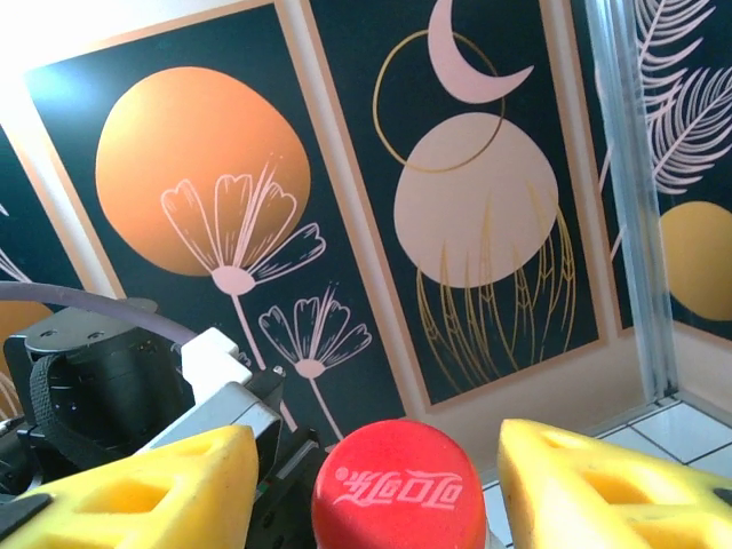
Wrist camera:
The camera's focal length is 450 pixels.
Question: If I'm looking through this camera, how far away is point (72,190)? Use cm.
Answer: 55.3 centimeters from the camera.

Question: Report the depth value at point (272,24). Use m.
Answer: That's 0.555 meters.

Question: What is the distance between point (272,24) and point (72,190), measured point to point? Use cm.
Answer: Around 32.1 centimeters, point to point.

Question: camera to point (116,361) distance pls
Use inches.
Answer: I'd say 8.0 inches.

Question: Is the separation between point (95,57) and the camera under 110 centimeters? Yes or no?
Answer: Yes.

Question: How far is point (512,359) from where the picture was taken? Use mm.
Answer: Somewhere near 732 millimeters.

